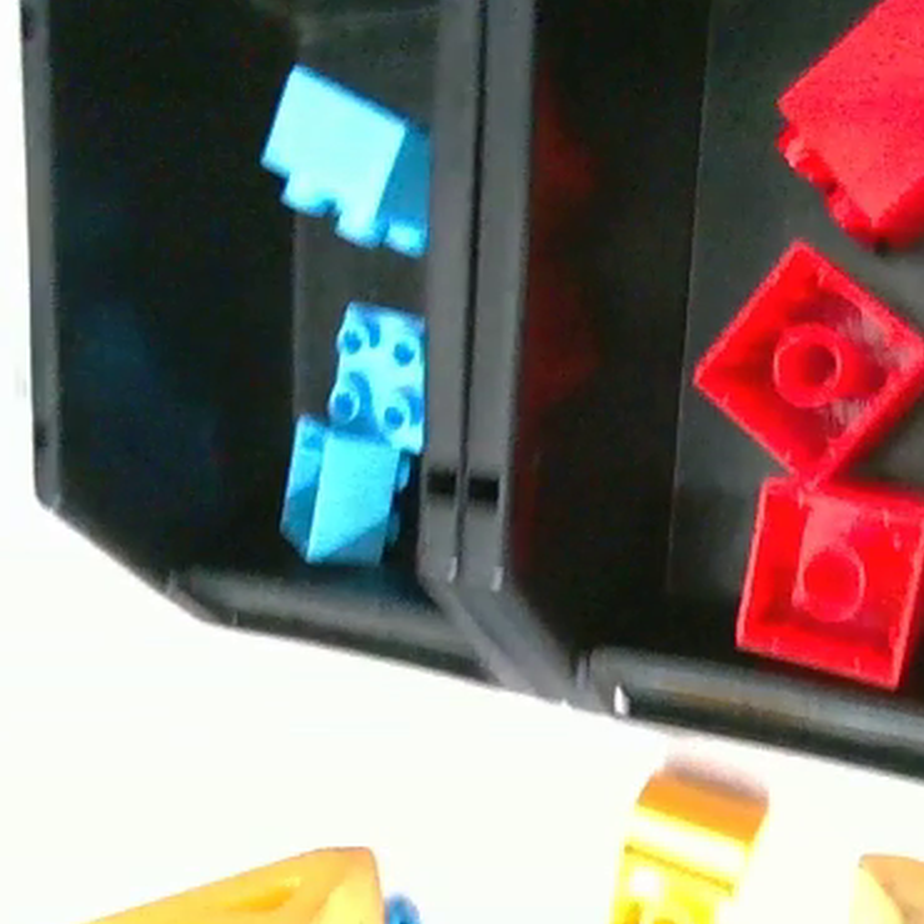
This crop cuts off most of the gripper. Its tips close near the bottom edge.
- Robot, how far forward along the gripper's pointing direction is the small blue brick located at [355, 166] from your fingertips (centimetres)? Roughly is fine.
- 14 cm
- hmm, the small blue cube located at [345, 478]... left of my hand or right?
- left
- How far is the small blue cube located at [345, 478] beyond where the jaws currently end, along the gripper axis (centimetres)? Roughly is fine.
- 16 cm
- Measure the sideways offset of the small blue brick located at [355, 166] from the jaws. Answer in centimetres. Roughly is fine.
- left by 5 cm
